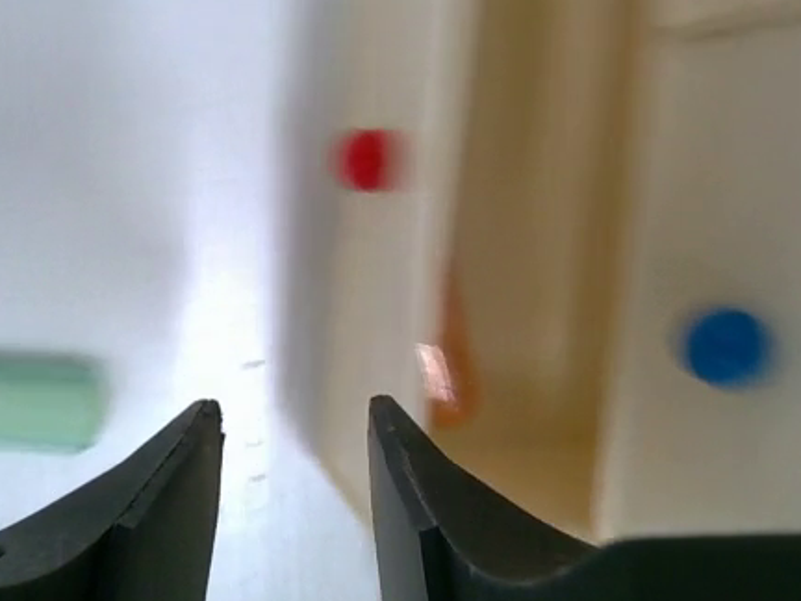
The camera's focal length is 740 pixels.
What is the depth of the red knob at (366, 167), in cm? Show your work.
True size ≈ 1.8 cm
Endpoints: (365, 191), (369, 130)
Size in pixels = √((369 − 365)² + (191 − 130)²) = 61 px
Depth = focal length × true size / size in pixels = 740 × 1.8 / 61 = 21.8 cm
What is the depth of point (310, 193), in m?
0.256
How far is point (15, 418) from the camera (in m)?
0.230
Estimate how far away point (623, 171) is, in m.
0.288
